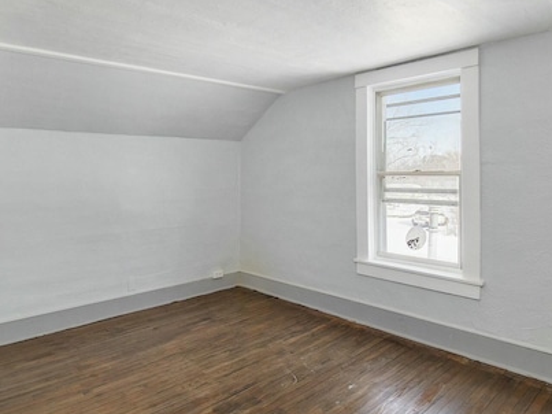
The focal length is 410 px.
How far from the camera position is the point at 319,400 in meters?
2.60

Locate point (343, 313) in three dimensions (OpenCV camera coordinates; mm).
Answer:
(645, 1015, 4015)

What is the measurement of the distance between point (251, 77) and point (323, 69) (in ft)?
2.18

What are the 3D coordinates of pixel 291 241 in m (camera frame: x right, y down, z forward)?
(0.16, 0.38, 4.53)

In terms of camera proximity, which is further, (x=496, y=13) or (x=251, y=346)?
(x=251, y=346)

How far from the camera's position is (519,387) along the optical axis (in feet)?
8.94

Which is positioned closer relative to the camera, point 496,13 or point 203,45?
point 496,13

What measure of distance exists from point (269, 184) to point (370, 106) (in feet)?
5.04

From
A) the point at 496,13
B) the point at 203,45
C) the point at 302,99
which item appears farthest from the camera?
the point at 302,99

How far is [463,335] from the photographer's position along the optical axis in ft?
10.4

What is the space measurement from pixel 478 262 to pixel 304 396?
1.59 meters

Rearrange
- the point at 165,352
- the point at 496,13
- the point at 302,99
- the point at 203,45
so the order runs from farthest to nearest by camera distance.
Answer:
the point at 302,99, the point at 165,352, the point at 203,45, the point at 496,13

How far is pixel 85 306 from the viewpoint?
12.9ft

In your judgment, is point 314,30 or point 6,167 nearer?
point 314,30

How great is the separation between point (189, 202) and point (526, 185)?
3.29m

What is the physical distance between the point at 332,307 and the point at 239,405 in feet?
5.73

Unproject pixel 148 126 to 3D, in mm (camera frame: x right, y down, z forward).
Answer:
(-1286, -814, 4134)

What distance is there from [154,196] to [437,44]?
307 cm

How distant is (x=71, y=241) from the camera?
385 cm

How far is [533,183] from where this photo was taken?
2.80 m

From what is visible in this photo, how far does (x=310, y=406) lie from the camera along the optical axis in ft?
8.33

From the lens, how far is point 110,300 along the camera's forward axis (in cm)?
409

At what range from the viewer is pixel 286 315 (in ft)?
13.5
